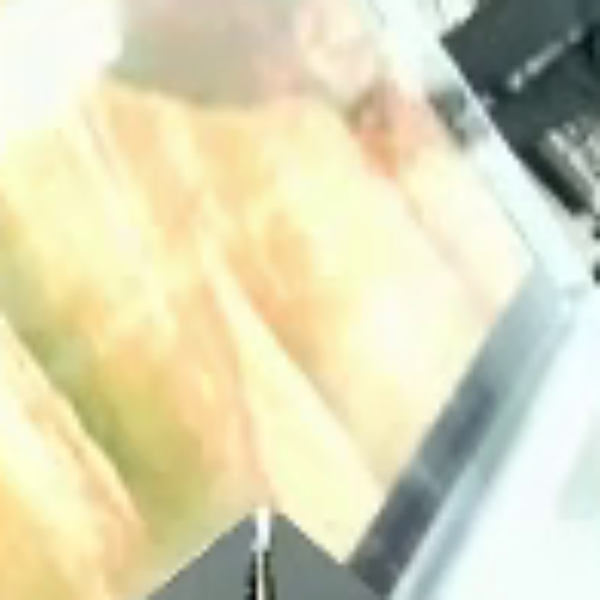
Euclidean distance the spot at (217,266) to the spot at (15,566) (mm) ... 266
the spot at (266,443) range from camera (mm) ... 843
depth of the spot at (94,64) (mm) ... 863
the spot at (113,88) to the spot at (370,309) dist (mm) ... 235
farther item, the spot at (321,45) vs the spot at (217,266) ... spot at (321,45)
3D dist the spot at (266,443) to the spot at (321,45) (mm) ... 358
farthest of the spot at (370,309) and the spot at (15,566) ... spot at (370,309)
